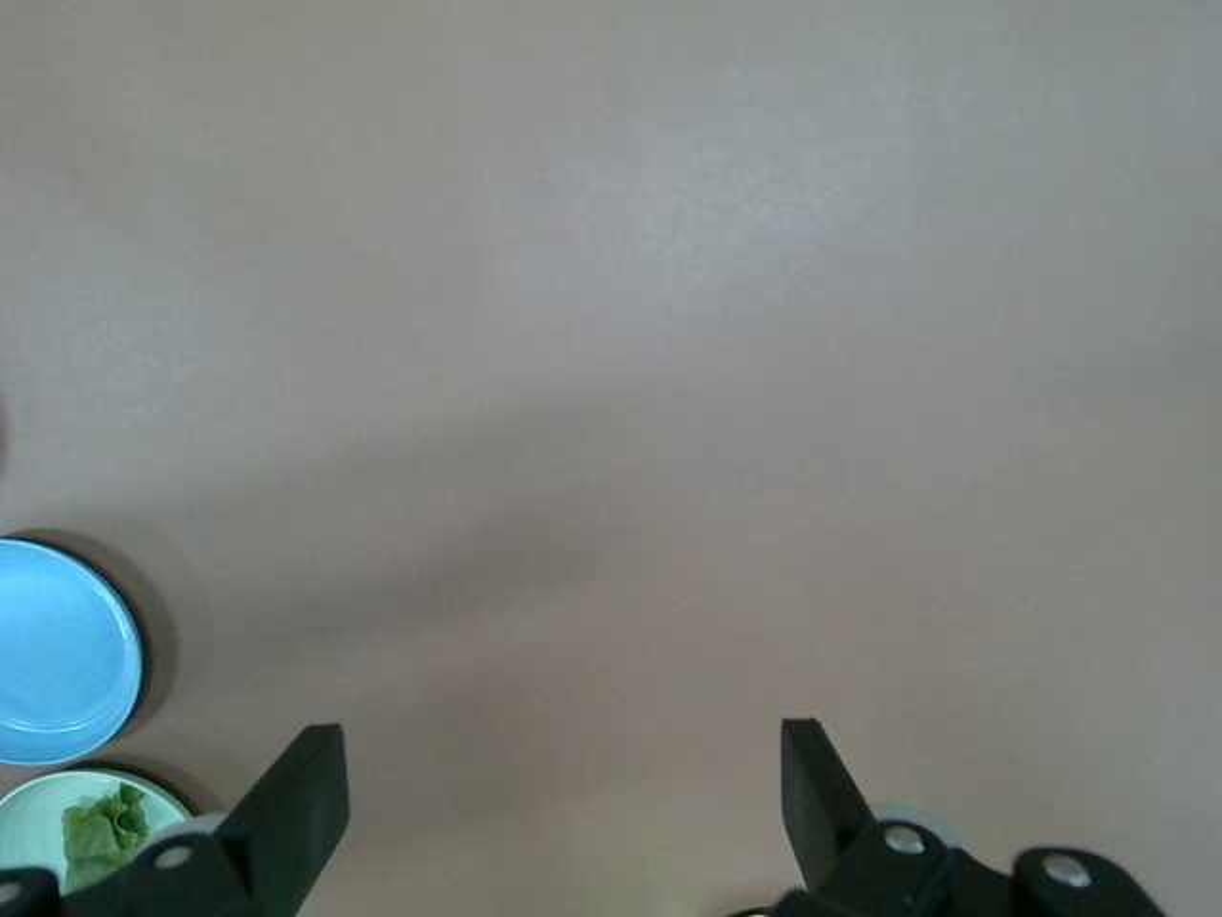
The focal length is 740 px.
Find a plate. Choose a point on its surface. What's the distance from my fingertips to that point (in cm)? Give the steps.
Where the fingertips would meet: at (566, 730), depth: about 16.4 cm
Plate: at (69, 640), depth: about 61.3 cm
Forward = object depth - fingertip depth = 61.3 - 16.4 = 44.9 cm
Right of the fingertips: about -44.7 cm
Down from the fingertips: about 9.1 cm
Straight-line distance = sqrt(forward^2 + right^2 + down^2) = sqrt(44.9^2 + (-44.7)^2 + 9.1^2) = 64.0 cm
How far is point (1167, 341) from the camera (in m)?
0.58
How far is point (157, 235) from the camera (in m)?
0.56
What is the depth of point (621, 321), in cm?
57.3
